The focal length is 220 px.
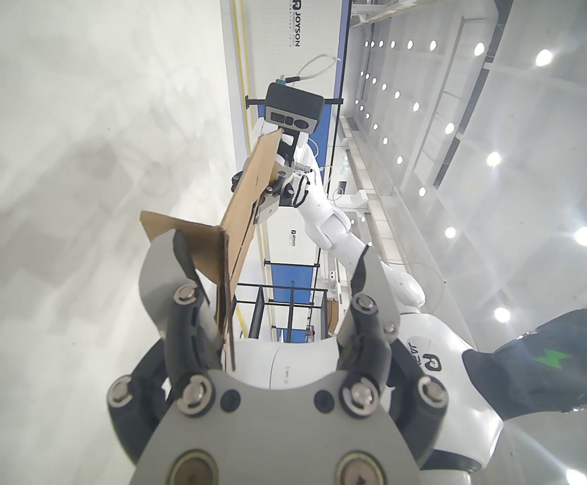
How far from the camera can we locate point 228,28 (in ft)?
6.585

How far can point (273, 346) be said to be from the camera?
58.9cm

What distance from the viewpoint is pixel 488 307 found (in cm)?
352.5

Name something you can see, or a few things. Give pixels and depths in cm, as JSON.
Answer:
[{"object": "carton", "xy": [202, 248], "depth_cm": 12.7}, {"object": "wall sign", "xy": [297, 23], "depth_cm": 207.2}]

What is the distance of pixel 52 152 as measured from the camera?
0.161 metres

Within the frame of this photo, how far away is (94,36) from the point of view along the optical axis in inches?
7.03

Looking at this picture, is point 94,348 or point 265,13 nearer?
point 94,348

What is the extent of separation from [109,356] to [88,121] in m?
0.244

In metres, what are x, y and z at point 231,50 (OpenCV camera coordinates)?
(-0.503, -2.021, 2.170)

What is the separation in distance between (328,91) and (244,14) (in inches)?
45.05

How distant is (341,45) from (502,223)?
363.7cm

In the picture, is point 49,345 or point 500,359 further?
point 500,359

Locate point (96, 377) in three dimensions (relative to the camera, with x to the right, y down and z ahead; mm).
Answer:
(-195, 139, 219)

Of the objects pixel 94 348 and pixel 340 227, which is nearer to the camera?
pixel 94 348

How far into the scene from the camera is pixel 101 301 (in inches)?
8.80

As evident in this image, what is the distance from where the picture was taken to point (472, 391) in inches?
14.56

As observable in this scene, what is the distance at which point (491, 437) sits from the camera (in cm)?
34.5

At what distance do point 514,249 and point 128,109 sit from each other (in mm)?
4794
